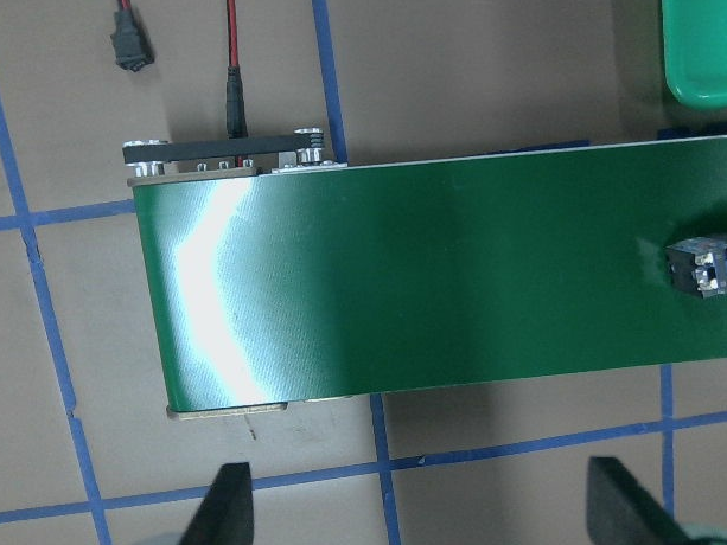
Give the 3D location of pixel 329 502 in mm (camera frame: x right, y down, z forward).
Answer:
(-29, 194, 463)

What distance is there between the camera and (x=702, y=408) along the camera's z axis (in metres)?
0.455

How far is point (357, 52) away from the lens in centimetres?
39.4

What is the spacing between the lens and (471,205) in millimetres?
344

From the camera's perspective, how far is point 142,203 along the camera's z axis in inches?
13.31

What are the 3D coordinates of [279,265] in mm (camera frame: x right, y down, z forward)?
(-53, -4, 347)

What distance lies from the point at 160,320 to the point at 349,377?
0.126 m

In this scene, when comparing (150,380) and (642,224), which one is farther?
(150,380)

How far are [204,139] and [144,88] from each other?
54 mm

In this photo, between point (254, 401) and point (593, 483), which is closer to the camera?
point (593, 483)

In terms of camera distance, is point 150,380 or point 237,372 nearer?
point 237,372

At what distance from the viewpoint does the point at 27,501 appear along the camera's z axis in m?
0.455

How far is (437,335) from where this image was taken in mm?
358

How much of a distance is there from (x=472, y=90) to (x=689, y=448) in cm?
35.0

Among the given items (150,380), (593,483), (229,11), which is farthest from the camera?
(150,380)

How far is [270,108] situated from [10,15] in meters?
0.188

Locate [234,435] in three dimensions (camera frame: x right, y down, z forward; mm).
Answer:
(-105, 133, 449)

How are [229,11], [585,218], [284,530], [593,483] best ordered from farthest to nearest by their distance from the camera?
[284,530]
[229,11]
[585,218]
[593,483]

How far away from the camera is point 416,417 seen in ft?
1.475

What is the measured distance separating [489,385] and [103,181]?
1.099ft

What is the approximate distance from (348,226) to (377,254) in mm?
25

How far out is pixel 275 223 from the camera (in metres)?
0.342

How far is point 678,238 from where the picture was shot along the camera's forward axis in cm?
35.3
